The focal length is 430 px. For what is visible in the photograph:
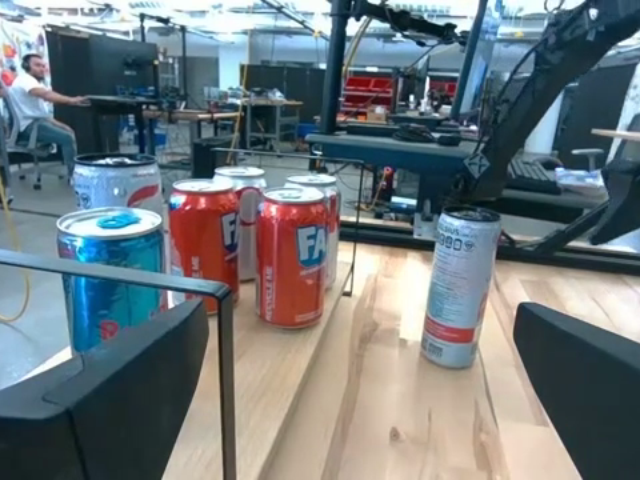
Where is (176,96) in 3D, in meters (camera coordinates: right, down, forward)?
(-1.556, -1.556, 4.708)

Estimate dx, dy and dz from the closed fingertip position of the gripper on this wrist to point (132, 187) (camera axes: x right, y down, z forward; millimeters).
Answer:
(-138, -56, 184)

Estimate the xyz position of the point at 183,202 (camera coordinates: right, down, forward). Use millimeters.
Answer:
(-121, -34, 384)

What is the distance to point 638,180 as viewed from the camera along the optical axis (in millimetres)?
418

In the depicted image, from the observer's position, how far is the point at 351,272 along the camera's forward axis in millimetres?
577

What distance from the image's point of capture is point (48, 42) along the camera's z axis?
414.7 centimetres

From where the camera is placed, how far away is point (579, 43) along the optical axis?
0.51 metres

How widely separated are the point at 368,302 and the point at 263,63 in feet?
15.06

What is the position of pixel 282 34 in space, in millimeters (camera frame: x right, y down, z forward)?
(-405, -2202, 4632)

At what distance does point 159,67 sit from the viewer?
4686mm

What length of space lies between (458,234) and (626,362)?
0.33 meters

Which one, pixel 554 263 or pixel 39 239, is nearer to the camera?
pixel 554 263

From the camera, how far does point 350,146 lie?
3.810 ft

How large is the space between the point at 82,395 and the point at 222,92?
4.97 metres

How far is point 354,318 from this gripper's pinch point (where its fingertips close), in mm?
429

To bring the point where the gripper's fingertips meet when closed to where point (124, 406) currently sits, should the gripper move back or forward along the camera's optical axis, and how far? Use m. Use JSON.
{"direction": "back", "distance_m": 0.040}

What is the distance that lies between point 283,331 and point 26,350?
2.11m

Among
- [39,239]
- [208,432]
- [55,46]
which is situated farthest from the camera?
[55,46]

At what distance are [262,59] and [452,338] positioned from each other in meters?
4.82

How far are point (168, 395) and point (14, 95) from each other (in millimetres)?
4814

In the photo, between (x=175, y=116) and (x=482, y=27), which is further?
(x=175, y=116)

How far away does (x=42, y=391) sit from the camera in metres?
0.06

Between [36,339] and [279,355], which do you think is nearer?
[279,355]

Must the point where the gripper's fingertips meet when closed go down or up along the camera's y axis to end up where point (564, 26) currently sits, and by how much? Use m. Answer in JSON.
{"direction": "up", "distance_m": 0.281}

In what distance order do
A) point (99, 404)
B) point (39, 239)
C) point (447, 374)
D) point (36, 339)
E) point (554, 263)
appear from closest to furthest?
point (99, 404)
point (447, 374)
point (554, 263)
point (36, 339)
point (39, 239)

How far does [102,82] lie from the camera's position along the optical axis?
4.29 metres

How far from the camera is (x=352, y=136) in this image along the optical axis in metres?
1.20
